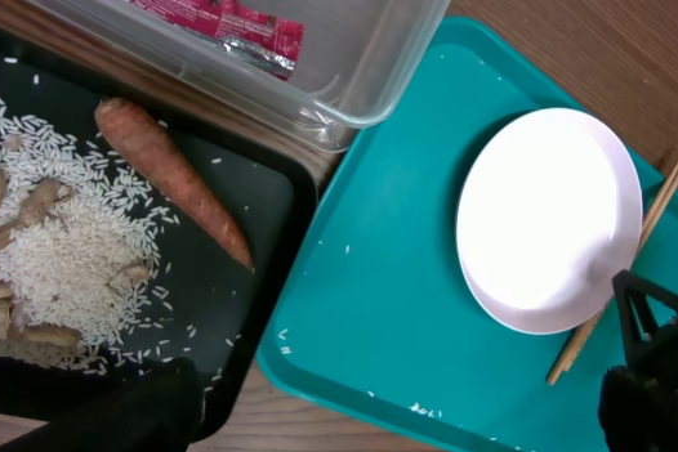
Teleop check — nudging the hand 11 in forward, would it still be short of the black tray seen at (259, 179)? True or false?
False.
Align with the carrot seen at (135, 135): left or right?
Left.
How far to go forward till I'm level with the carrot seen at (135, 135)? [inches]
6.4 in.
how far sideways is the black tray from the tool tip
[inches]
Left by 3.8 in.
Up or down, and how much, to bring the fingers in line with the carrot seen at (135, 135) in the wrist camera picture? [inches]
Up by 0.7 in.
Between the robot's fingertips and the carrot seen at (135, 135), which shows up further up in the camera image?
The carrot seen at (135, 135).
